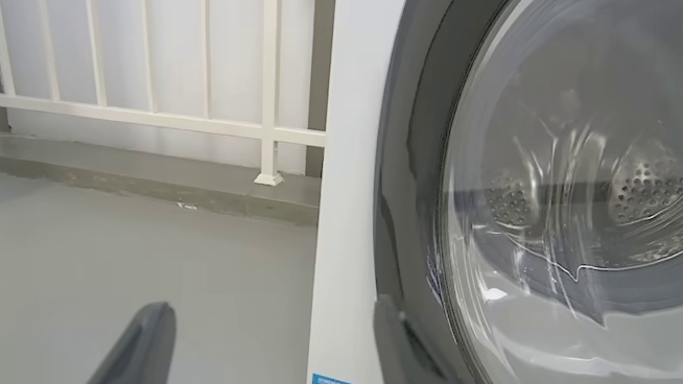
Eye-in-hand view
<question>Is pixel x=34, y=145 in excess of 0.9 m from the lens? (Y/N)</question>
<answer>Y</answer>
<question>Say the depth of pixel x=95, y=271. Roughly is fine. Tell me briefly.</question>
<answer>Along the camera's viewing axis, pixel x=95, y=271 is 1.05 m out.</answer>
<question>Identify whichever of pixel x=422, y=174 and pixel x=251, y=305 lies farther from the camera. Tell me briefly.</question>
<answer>Between pixel x=422, y=174 and pixel x=251, y=305, the greater distance from the camera belongs to pixel x=251, y=305.</answer>
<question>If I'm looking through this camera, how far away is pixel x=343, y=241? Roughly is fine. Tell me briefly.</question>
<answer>Measured from the camera, pixel x=343, y=241 is 0.55 m away.</answer>
